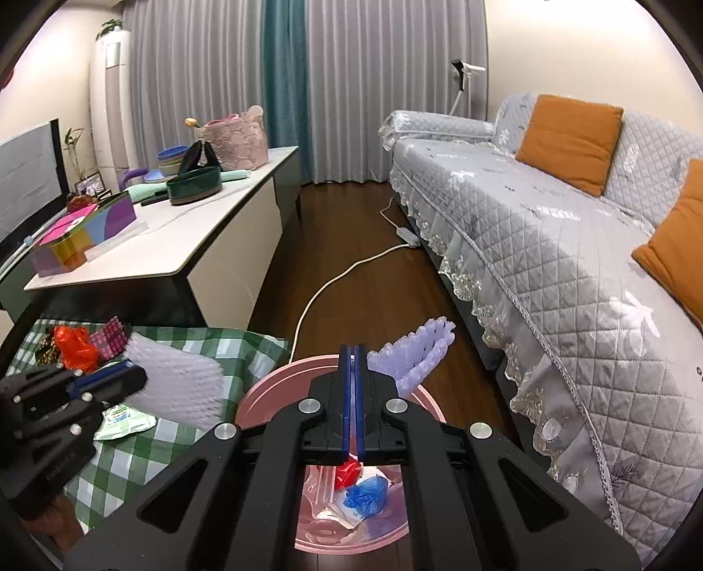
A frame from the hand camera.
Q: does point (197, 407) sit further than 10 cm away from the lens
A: yes
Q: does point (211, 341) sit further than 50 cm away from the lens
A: no
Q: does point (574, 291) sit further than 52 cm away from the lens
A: no
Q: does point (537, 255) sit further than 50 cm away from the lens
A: no
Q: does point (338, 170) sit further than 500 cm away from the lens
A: no
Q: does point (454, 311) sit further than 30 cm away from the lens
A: yes
